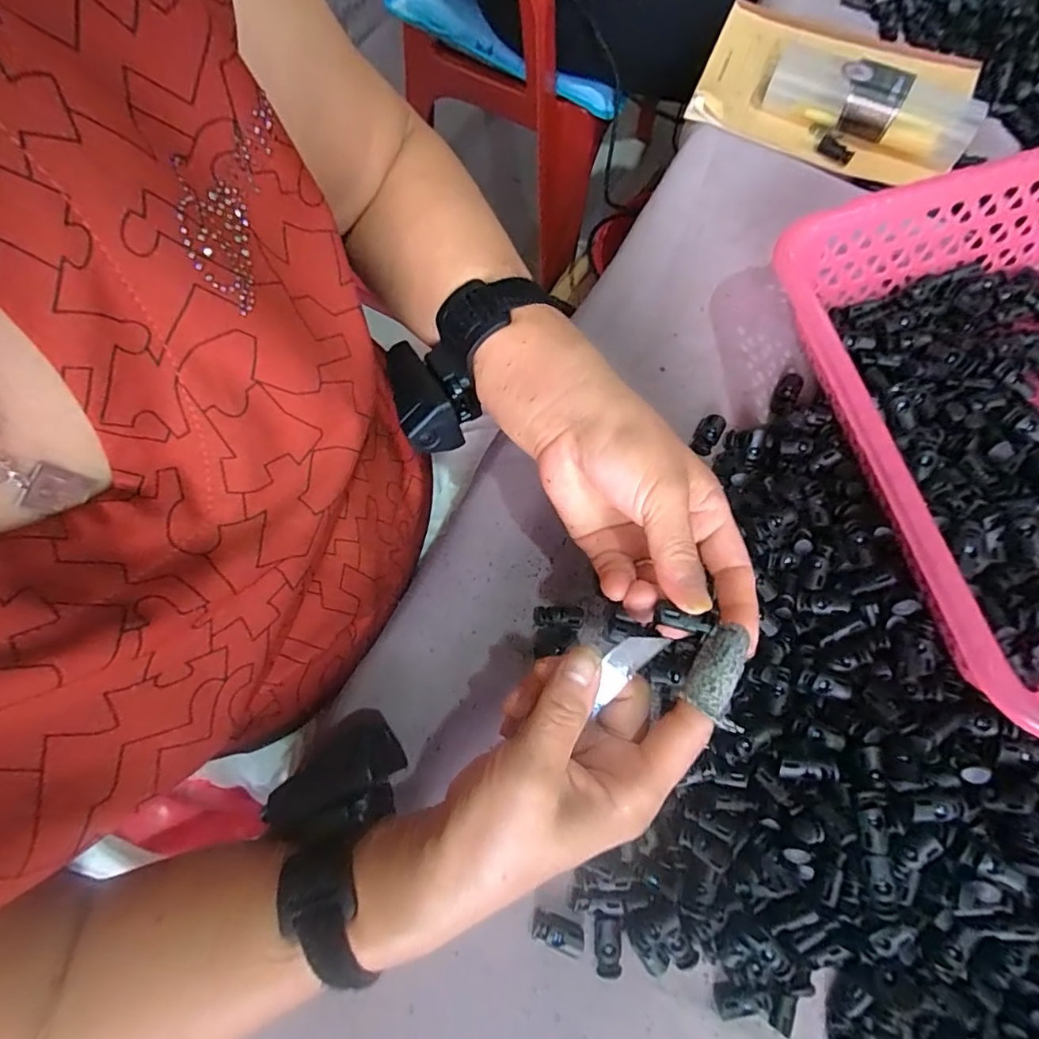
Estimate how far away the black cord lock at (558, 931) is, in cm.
29.4
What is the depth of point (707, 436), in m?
0.36
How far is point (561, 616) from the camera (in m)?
0.33
